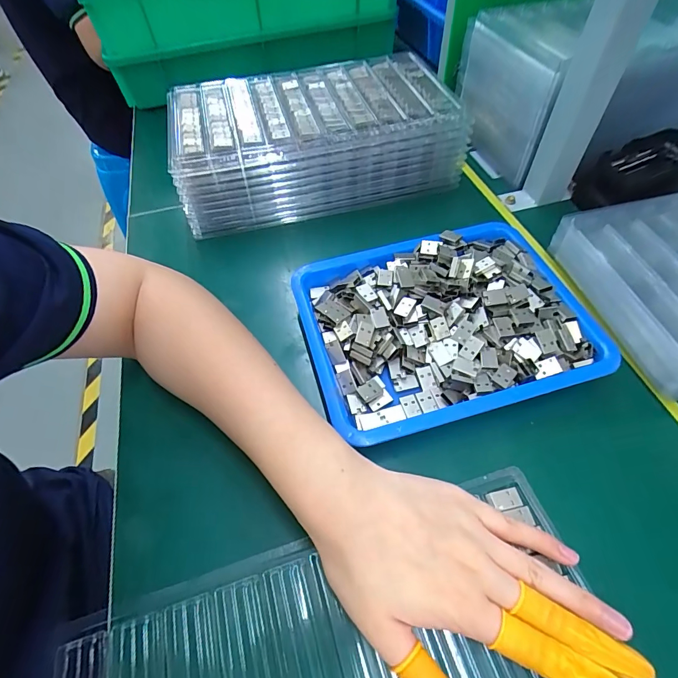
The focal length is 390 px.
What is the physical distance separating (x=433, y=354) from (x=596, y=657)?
0.189m

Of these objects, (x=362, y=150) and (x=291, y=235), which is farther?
(x=291, y=235)

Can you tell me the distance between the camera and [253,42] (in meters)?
0.603

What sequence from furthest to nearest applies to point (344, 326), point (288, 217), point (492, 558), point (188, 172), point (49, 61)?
1. point (49, 61)
2. point (288, 217)
3. point (188, 172)
4. point (344, 326)
5. point (492, 558)

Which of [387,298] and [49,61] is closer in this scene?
[387,298]

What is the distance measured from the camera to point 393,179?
0.422m

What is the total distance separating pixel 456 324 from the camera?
1.011 feet

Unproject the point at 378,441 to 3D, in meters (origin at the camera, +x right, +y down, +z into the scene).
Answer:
(0.026, 0.068, 0.258)

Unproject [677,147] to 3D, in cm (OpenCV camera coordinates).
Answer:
(34.7, -19.7, 40.3)

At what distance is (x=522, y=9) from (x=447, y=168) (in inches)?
7.38

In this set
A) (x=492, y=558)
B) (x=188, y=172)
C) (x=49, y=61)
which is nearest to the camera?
(x=492, y=558)

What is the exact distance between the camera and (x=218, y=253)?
1.401 feet

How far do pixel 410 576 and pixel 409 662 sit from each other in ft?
0.122

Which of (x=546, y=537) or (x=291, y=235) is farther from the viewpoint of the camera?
(x=291, y=235)

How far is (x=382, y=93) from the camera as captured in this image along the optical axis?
16.41 inches

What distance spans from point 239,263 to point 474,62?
14.58 inches

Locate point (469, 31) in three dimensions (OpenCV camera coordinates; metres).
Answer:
(0.146, -0.344, 0.439)

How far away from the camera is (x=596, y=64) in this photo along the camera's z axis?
320 millimetres

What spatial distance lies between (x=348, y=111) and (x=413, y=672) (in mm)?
454

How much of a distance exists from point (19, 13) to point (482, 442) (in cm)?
126.4

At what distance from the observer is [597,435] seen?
27.7cm

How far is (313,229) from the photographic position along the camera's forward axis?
43.6 cm

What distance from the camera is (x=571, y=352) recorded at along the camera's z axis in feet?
0.964
